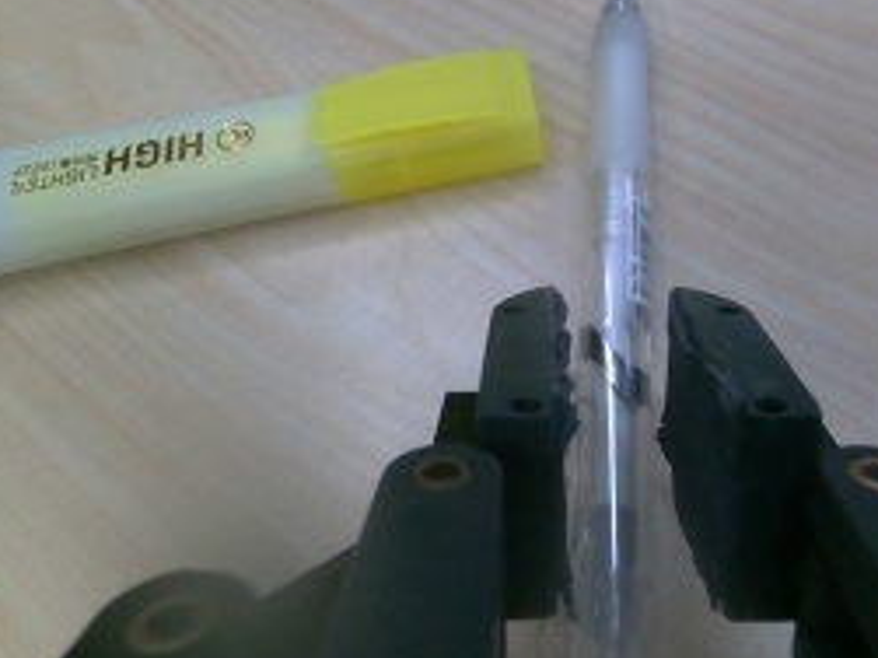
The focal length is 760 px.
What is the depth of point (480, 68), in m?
0.143
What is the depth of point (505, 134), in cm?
13.9
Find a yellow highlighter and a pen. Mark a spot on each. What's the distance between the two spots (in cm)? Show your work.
Yellow highlighter: pixel (407, 127), depth ≈ 13.8 cm
Pen: pixel (617, 341), depth ≈ 10.9 cm
Offset across the image ≈ 5.1 cm
Depth offset = 13.8 - 10.9 = 2.9 cm
Straight-line distance = sqrt(offset across the image^2 + depth offset^2) = sqrt(5.1^2 + 2.9^2) = 5.9 cm
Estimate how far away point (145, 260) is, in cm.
14.8
